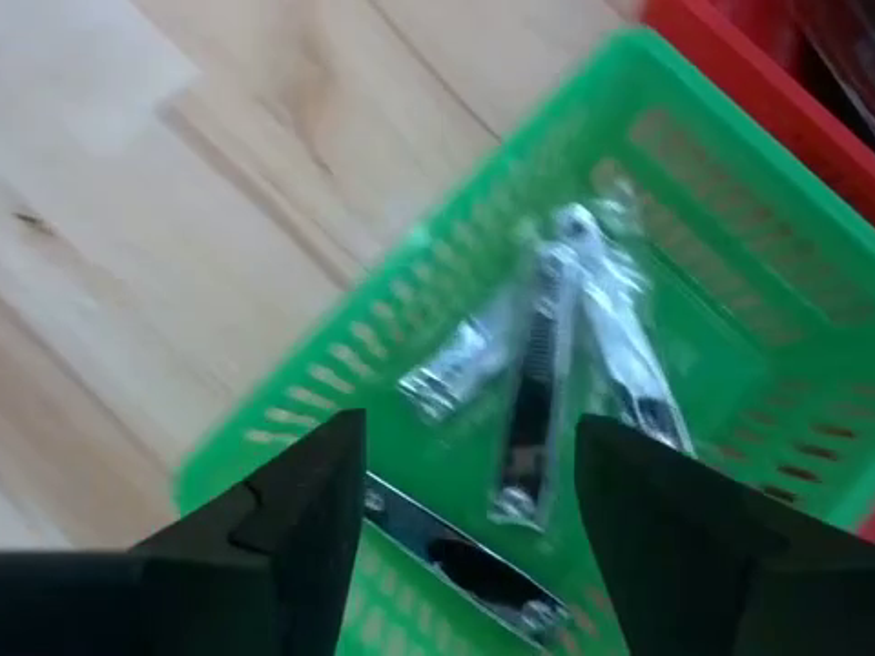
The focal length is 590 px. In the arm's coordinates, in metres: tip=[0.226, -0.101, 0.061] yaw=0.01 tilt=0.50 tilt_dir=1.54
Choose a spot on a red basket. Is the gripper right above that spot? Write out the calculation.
Red basket: pixel (828, 153)
Going straight down, the gripper lands at: (444, 423)
Gap right in the picture: about 0.090 m
Gap up in the picture: about 0.065 m
Picture right, in the arm's axes = (cos(yaw), sin(yaw)) = (cos(0.01), sin(0.01)) = (1.000, 0.010)
Picture up, in the arm's axes = (-sin(yaw), cos(yaw)) = (-0.010, 1.000)
Move = gap right * picture right + gap up * picture up = 0.090 * (1.000, 0.010) + 0.065 * (-0.010, 1.000) = (0.089, 0.066) m
Goal = tip + move = (0.226, -0.101) + (0.089, 0.066) = (0.315, -0.035) m
Distance to move = sqrt(0.089^2 + 0.066^2) = 0.111 m
Lined up (within 0.02 m)? 0.111 >= 0.02, so no
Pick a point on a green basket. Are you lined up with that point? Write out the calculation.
Green basket: pixel (824, 354)
Going straight down, the gripper lands at: (444, 423)
Gap right in the picture: about 0.102 m
Gap up in the picture: about 0.019 m
Picture right, in the arm's axes = (cos(yaw), sin(yaw)) = (cos(0.01), sin(0.01)) = (1.000, 0.010)
Picture up, in the arm's axes = (-sin(yaw), cos(yaw)) = (-0.010, 1.000)
Move = gap right * picture right + gap up * picture up = 0.102 * (1.000, 0.010) + 0.019 * (-0.010, 1.000) = (0.102, 0.020) m
Goal = tip + move = (0.226, -0.101) + (0.102, 0.020) = (0.328, -0.081) m
Distance to move = sqrt(0.102^2 + 0.020^2) = 0.104 m
Lined up (within 0.02 m)? 0.104 >= 0.02, so no
